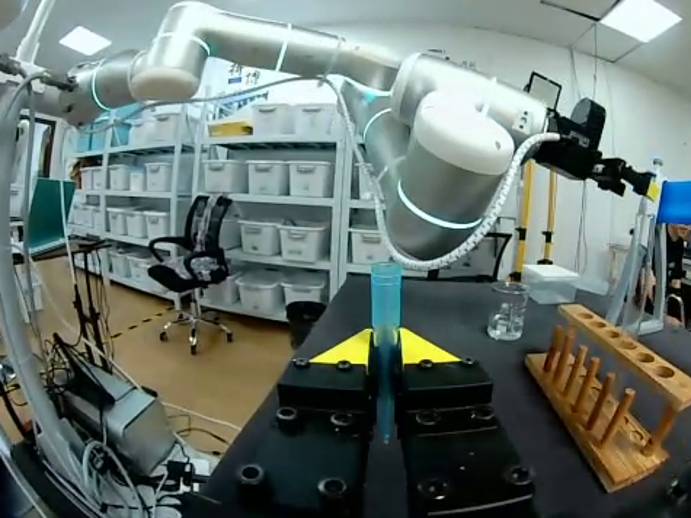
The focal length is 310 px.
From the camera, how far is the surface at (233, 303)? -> Close to 2.25 m.
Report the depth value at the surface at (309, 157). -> Maybe 2.31 m.
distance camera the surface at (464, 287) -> The camera is 0.73 m from the surface at (464, 287).
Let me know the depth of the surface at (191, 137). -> About 2.23 m from the camera.
